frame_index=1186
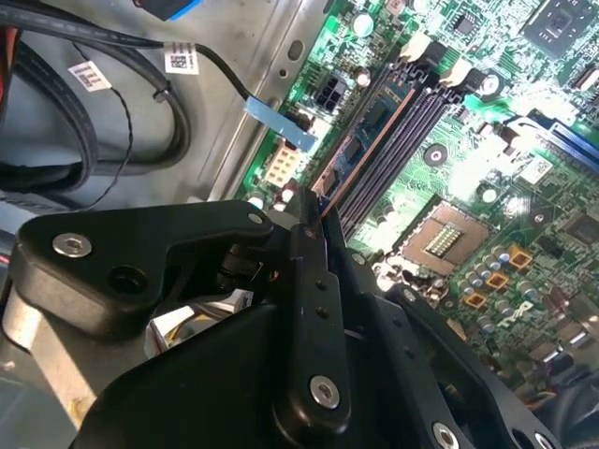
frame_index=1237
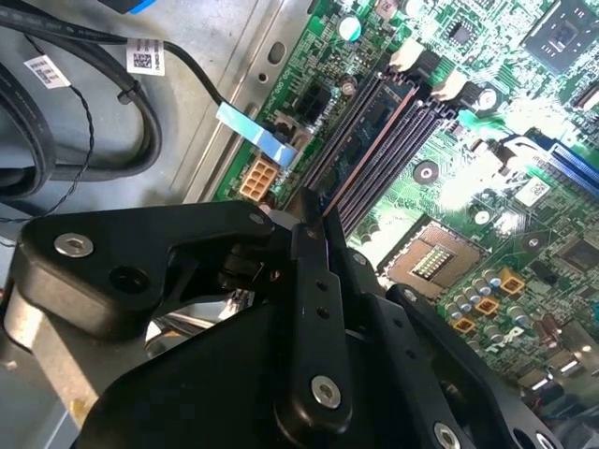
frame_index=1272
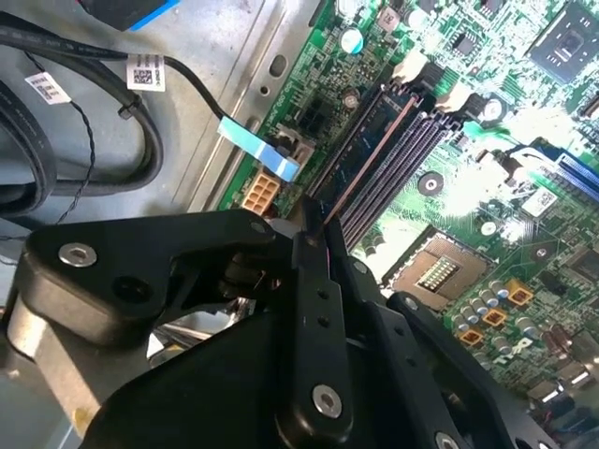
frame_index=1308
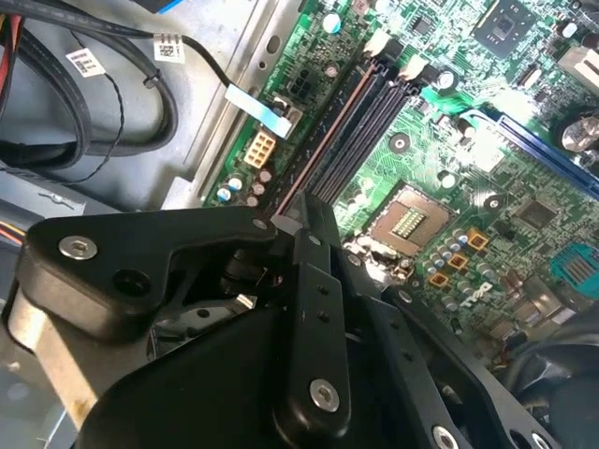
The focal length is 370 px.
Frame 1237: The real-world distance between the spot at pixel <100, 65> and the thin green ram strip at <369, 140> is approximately 0.114 metres.
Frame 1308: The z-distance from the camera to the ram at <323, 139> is 0.172 metres.
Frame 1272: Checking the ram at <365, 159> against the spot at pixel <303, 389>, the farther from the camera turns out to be the ram at <365, 159>.
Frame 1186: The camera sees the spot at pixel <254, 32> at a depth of 0.171 metres.
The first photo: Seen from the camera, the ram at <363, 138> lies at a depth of 0.162 metres.
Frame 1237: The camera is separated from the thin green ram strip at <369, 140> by 0.158 metres.
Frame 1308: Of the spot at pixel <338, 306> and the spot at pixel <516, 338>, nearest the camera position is the spot at pixel <338, 306>.
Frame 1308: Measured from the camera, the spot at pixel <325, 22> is 0.169 metres away.
